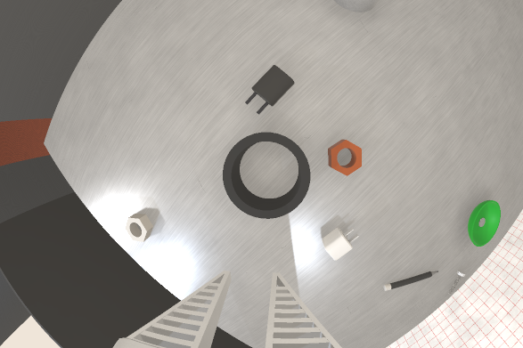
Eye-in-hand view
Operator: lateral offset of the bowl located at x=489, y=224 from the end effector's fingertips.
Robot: 404 millimeters to the right
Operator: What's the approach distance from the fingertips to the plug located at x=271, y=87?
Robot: 143 millimeters
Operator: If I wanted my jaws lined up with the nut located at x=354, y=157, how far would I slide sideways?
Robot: 108 millimeters to the right
